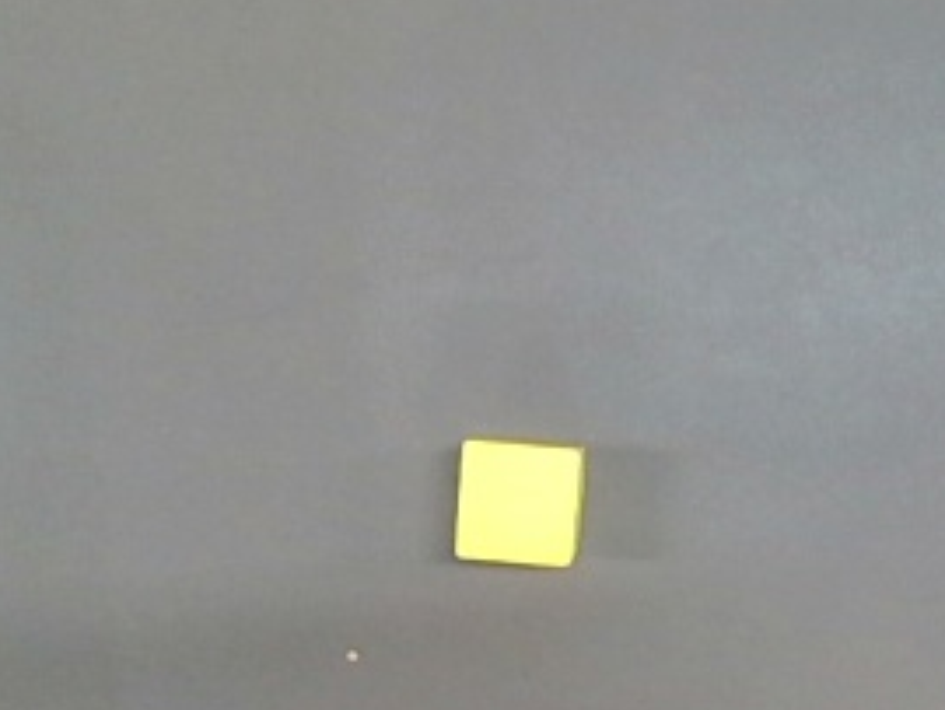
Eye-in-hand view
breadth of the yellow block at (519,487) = 4.8 centimetres
